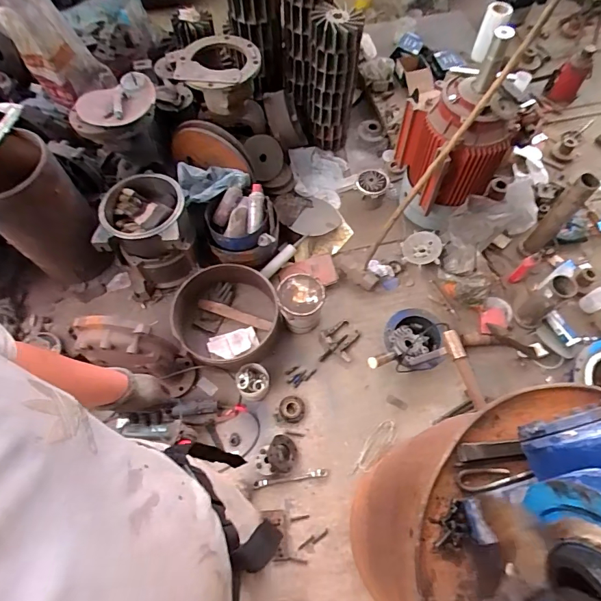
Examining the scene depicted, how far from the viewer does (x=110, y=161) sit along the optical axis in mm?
2022

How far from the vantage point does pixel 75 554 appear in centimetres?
24.7

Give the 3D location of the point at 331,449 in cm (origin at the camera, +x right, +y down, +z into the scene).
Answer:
(11.7, 55.9, 154.9)

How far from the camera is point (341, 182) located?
2073 mm

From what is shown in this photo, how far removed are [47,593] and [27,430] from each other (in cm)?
9.4

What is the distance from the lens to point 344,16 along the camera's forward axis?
1.683 m

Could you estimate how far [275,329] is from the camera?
5.705ft

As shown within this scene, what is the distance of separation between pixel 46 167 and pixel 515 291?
198.6cm

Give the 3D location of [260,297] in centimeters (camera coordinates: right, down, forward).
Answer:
(-17.4, -1.3, 179.4)

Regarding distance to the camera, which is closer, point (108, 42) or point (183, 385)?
point (183, 385)

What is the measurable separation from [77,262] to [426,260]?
1.510 m

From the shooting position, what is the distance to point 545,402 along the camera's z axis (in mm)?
716

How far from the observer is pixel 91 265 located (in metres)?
1.776

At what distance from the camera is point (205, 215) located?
5.818 feet

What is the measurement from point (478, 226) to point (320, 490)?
1193mm

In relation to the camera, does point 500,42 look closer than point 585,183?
Yes

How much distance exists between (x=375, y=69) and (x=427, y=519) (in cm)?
217.0

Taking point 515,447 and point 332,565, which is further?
point 332,565

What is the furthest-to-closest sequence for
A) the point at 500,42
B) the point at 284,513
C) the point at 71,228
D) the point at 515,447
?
the point at 71,228, the point at 284,513, the point at 500,42, the point at 515,447

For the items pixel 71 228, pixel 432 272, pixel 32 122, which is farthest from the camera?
pixel 32 122

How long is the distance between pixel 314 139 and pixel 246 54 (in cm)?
51.6

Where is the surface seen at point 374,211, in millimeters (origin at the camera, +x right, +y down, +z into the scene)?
(356, -429, 1996)

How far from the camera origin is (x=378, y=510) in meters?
1.101
